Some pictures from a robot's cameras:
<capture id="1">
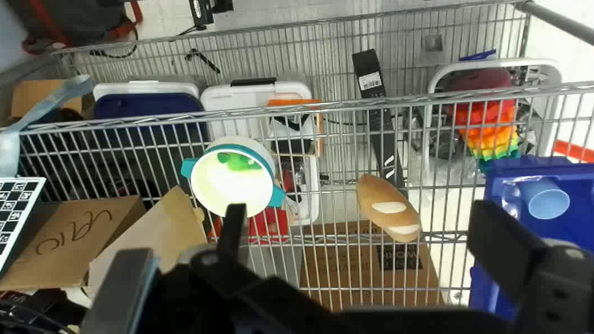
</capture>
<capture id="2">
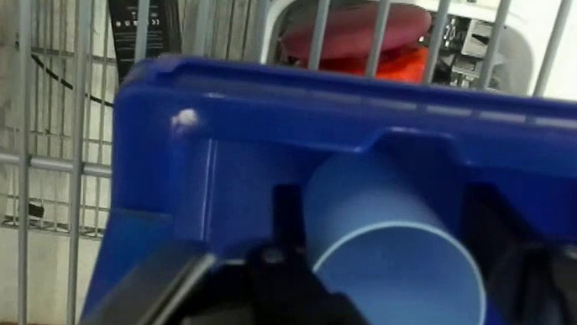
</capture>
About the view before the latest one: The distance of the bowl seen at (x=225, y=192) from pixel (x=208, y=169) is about 2 inches.
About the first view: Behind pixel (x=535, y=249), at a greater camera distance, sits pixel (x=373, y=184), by 20 inches.
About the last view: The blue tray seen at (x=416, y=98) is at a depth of 7 inches.
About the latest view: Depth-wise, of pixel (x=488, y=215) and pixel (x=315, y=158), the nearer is pixel (x=488, y=215).
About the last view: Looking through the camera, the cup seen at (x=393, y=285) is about 7 inches away.
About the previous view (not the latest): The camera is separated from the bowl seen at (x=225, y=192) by 26 inches.
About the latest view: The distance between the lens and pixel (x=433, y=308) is 7 inches.
